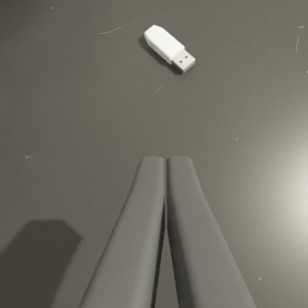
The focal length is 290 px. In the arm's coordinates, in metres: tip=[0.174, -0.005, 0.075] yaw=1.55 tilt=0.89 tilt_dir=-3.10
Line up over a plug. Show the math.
Plug: at (168, 48)
Going straight down, the gripper lands at: (174, 205)
Gap right in the image ≈ -0.002 m
Gap up in the image ≈ 0.107 m
Image right, in the arm's axes = (cos(yaw), sin(yaw)) = (cos(1.55), sin(1.55)) = (0.021, 1.000)
Image up, in the arm's axes = (-sin(yaw), cos(yaw)) = (-1.000, 0.021)
Move = gap right × image right + gap up × image up = -0.002 × (0.021, 1.000) + 0.107 × (-1.000, 0.021) = (-0.107, 0.000) m
Target = tip + move = (0.174, -0.005) + (-0.107, 0.000) = (0.067, -0.005) m
Length of the move = √((-0.107)² + 0.000²) = 0.107 m
Lined up already (within 0.02 m)? 0.107 ≥ 0.02, so no
